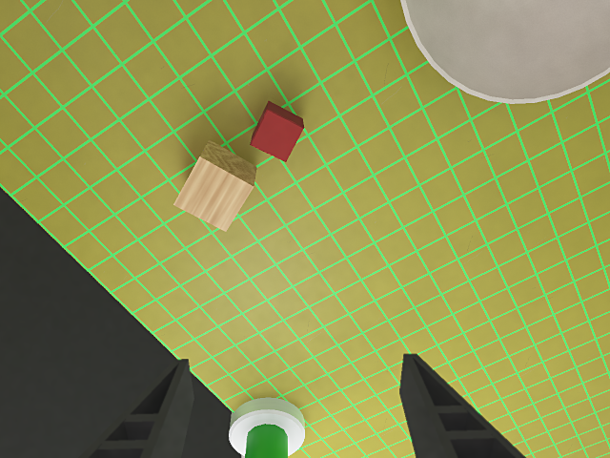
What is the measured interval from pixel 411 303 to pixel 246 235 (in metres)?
0.188

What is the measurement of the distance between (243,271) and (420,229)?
0.579ft

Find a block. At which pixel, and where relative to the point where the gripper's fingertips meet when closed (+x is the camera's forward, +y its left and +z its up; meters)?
(217,186), offset (0.217, 0.065, 0.073)

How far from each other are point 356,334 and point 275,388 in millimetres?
119

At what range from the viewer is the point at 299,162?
14.90 inches

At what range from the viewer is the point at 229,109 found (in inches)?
13.96

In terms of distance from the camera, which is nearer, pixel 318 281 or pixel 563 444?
pixel 318 281

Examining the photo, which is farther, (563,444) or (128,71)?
(563,444)

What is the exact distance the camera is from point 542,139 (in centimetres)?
37.9

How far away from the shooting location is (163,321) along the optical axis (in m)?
0.451

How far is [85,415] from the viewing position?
0.668m

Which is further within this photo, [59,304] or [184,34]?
[59,304]

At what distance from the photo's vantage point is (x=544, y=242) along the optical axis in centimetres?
42.8

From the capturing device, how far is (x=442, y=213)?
40.8 centimetres

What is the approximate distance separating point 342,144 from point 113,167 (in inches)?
7.77

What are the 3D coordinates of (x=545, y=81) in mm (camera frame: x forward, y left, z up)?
(313, -173, 106)

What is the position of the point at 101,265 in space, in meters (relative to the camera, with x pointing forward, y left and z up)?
(0.417, 0.195, -0.035)

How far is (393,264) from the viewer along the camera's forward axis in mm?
432

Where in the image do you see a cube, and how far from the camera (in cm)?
(276, 132), 33.3 cm
